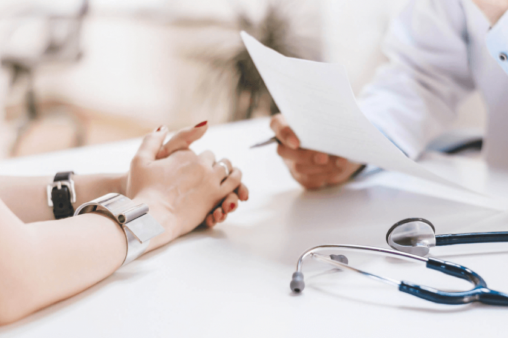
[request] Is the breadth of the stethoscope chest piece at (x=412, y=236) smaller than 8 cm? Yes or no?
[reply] Yes.
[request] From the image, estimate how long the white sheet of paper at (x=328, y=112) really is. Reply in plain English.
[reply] around 29.0 cm
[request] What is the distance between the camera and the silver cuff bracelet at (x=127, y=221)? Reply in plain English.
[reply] The silver cuff bracelet at (x=127, y=221) sits about 53.3 cm away.
